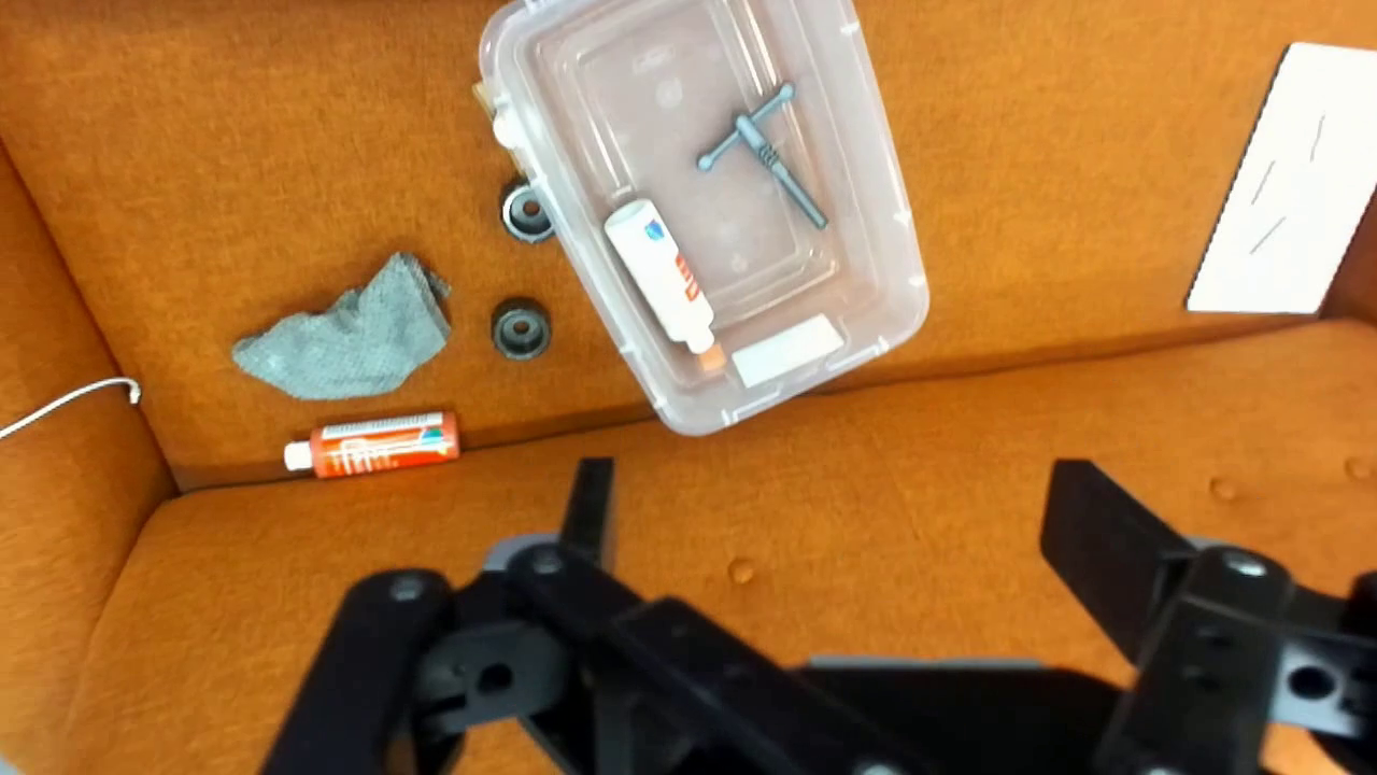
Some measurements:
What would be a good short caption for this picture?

Assorted items on an orange couch

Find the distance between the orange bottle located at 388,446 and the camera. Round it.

The orange bottle located at 388,446 sits about 83 centimeters away.

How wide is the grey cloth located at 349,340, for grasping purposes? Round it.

10 centimeters

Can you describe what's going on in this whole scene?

A camera looks down at an orange upholstered seat with buttons, where a clear plastic container holds a white bottle, a grey T-shaped object and a small white block. Around the container are a crumpled grey cloth, an orange bottle, two round dark pieces and a white sheet with a few thin lines on it. Black gripper parts fill much of the lower part of the view.

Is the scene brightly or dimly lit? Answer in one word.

Brightly

